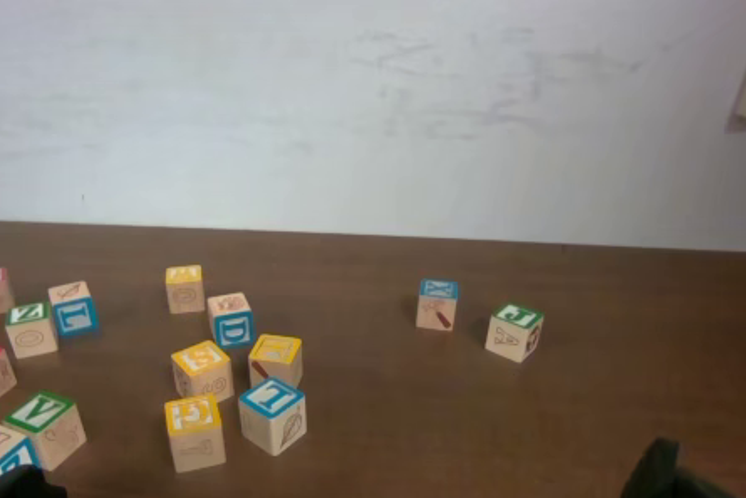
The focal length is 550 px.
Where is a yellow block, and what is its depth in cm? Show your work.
Pixel: (191, 413)
Endpoints: (167, 418), (217, 411)
Size in pixels = sqrt((217 - 167)^2 + (418 - 411)^2) = 50 px
Real size: about 2.9 cm
Distance = focal length * real size / size in pixels = 550 * 2.9 / 50 = 31.9 cm
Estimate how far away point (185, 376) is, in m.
0.36
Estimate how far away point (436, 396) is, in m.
0.38
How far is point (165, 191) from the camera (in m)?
0.63
